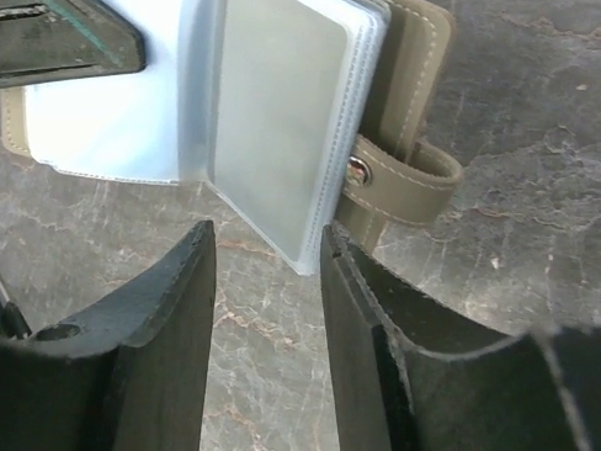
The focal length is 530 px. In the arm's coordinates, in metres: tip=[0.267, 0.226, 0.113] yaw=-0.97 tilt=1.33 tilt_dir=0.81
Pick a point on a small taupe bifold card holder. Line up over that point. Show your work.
Small taupe bifold card holder: pixel (270, 107)
Going straight down, the gripper lands at: (428, 278)
Error right in the image ≈ 0.002 m
Error up in the image ≈ 0.038 m
Image right, in the arm's axes = (cos(yaw), sin(yaw)) = (cos(-0.97), sin(-0.97)) = (0.565, -0.825)
Image up, in the arm's axes = (-sin(yaw), cos(yaw)) = (0.825, 0.565)
Move = error right · image right + error up · image up = 0.002 · (0.565, -0.825) + 0.038 · (0.825, 0.565) = (0.032, 0.020) m
New position = tip + move = (0.267, 0.226) + (0.032, 0.020) = (0.299, 0.246) m
Length of the move = √(0.032² + 0.020²) = 0.038 m
Lined up before the move (within 0.02 m)? 0.038 ≥ 0.02, so no
